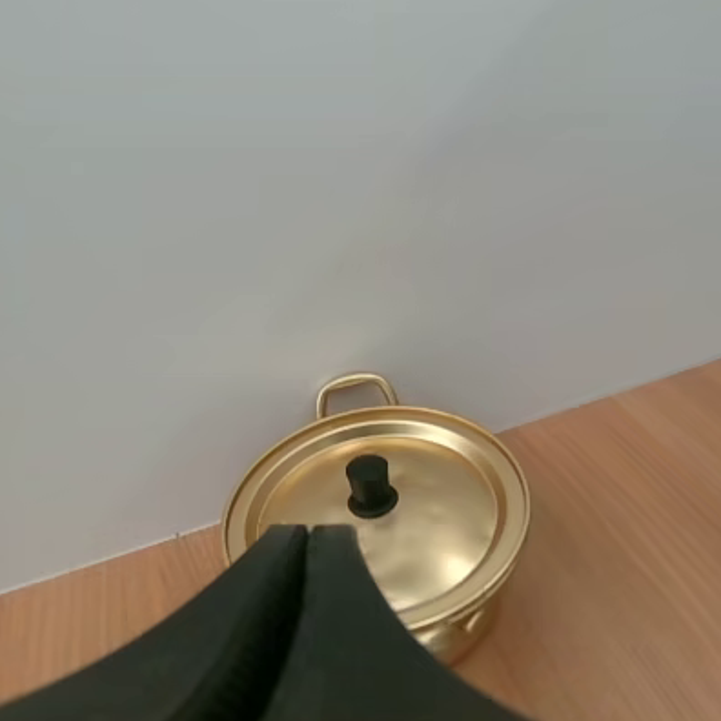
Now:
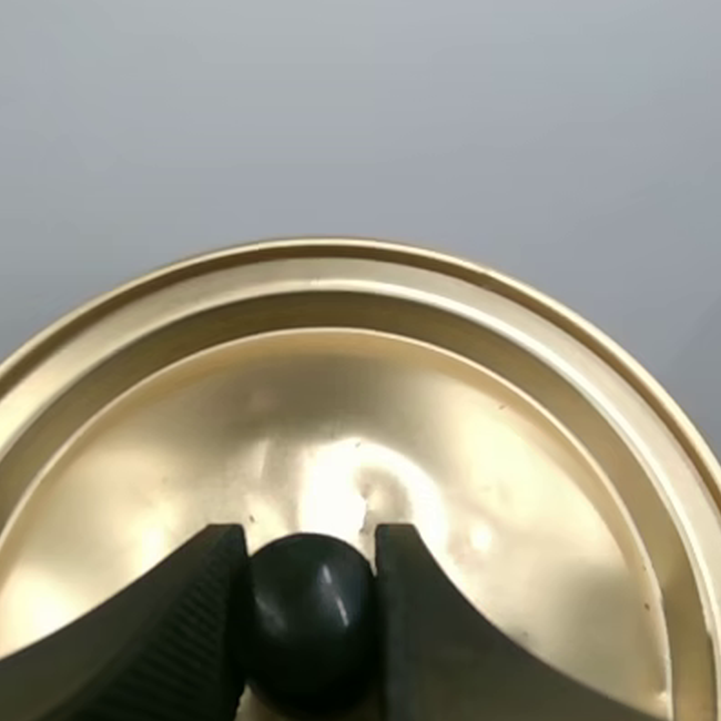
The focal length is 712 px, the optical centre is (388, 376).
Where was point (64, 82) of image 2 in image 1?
out of view
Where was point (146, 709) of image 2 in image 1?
on the gripper
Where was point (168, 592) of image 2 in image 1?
on the gripper
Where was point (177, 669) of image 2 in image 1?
on the gripper
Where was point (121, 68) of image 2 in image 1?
out of view
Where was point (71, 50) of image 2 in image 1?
out of view
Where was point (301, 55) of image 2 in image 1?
out of view
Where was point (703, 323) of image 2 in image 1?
out of view
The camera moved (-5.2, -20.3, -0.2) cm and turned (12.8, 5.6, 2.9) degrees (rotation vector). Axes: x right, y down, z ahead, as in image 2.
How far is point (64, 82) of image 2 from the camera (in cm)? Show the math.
Match in image 1: out of view, so can't triangulate
Estimated depth ≈ 25.4 cm
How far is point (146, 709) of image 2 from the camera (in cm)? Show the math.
Match in image 1: it moves with the camera, so can't triangulate
Estimated depth ≈ 7.9 cm
